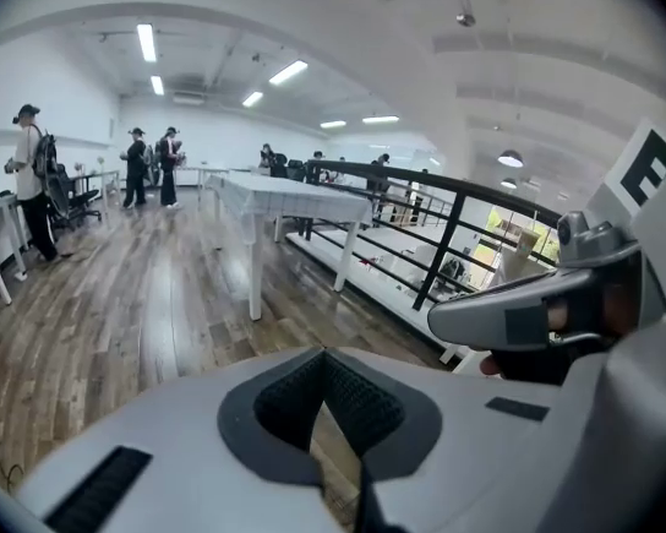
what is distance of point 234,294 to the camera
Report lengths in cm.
about 119.8cm
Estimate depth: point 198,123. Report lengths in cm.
about 379.9cm
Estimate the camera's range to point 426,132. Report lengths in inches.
about 122.2in
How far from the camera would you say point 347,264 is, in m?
about 1.415m
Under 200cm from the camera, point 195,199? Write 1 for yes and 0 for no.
0
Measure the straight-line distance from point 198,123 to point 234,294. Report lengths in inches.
about 236.9in
